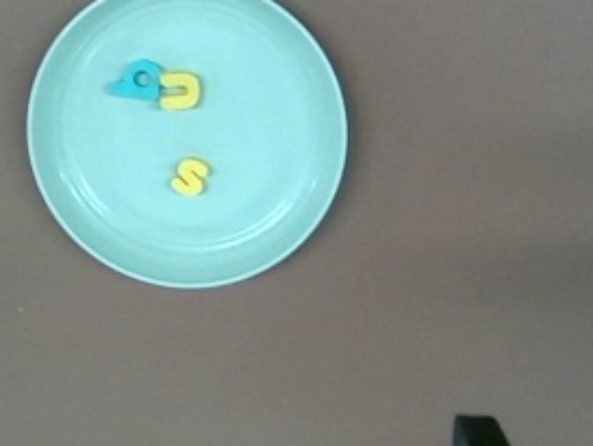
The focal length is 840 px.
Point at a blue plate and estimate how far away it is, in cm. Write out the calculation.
Position in the image: (266, 125)
Endpoints: (29, 131), (346, 131)
Apparent size = 346 - 29 = 317 px
True size ≈ 19.8 cm
Depth = focal length * true size / apparent size = 840 * 19.8 / 317 = 52.5 cm
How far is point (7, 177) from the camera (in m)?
0.558
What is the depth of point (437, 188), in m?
0.550
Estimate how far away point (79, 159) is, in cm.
54.3
